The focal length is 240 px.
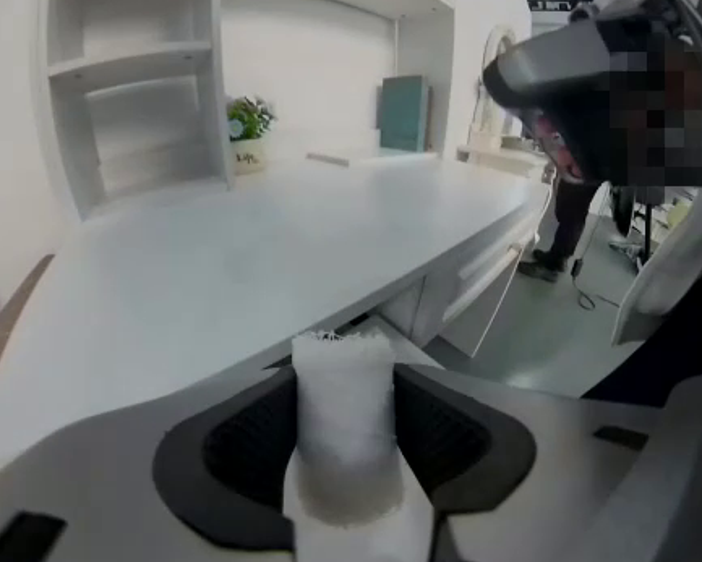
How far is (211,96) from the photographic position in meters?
0.31

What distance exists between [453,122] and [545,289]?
47.54 inches

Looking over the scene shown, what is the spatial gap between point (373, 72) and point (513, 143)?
44.84 inches

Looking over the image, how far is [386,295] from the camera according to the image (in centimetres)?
20.8

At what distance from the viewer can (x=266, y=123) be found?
0.49 meters

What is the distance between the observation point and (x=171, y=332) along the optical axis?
0.15m

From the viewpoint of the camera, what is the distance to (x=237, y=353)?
0.14 meters

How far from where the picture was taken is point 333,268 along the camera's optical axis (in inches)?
8.61

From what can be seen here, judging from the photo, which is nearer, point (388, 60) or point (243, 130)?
point (243, 130)

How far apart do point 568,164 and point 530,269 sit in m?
1.64

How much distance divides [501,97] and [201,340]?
0.23 m

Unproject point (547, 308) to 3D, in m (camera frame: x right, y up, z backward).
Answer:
(1.101, -0.184, -1.183)

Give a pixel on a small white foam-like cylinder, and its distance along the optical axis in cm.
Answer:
[346, 420], 8.7 cm

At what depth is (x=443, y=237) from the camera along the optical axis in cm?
27.1

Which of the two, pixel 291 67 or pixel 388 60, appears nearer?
pixel 291 67

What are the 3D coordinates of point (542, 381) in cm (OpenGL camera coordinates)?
(79.7, -44.4, -86.4)

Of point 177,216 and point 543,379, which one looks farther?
point 543,379

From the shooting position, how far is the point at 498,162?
111.9cm
